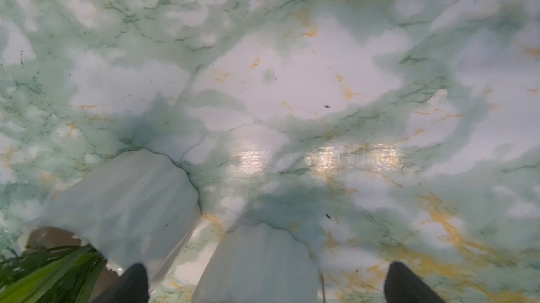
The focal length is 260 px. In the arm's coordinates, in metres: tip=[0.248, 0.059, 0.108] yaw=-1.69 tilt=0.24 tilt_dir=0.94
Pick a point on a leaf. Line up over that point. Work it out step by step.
Leaf: pixel (12, 302)
Going straight down, the gripper lands at: (286, 156)
Error right in the picture ≈ -0.119 m
Error up in the picture ≈ -0.035 m
Picture right, in the arm's axes = (cos(yaw), sin(yaw)) = (cos(-1.69), sin(-1.69)) = (-0.119, -0.993)
Picture up, in the arm's axes = (-sin(yaw), cos(yaw)) = (0.993, -0.119)
Move = error right × picture right + error up × picture up = -0.119 × (-0.119, -0.993) + (-0.035) × (0.993, -0.119) = (-0.021, 0.122) m
Target = tip + move = (0.248, 0.059) + (-0.021, 0.122) = (0.227, 0.181) m
Length of the move = √((-0.021)² + 0.122²) = 0.124 m
Lined up already (within 0.02 m)? 0.124 ≥ 0.02, so no
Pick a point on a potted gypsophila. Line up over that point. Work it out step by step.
Potted gypsophila: pixel (254, 300)
Going straight down, the gripper lands at: (286, 156)
Error right in the picture ≈ -0.011 m
Error up in the picture ≈ -0.066 m
Picture right, in the arm's axes = (cos(yaw), sin(yaw)) = (cos(-1.69), sin(-1.69)) = (-0.119, -0.993)
Picture up, in the arm's axes = (-sin(yaw), cos(yaw)) = (0.993, -0.119)
Move = error right × picture right + error up × picture up = -0.011 × (-0.119, -0.993) + (-0.066) × (0.993, -0.119) = (-0.064, 0.019) m
Target = tip + move = (0.248, 0.059) + (-0.064, 0.019) = (0.184, 0.078) m
Length of the move = √((-0.064)² + 0.019²) = 0.067 m
Lined up already (within 0.02 m)? 0.067 ≥ 0.02, so no
